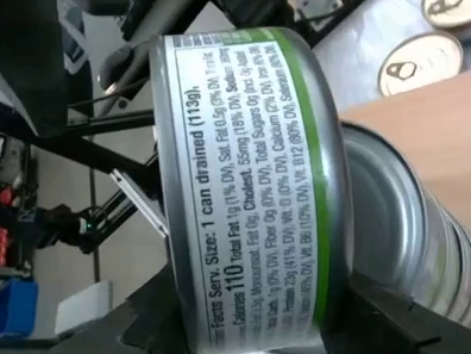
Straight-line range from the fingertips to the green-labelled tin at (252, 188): 0.041 meters.
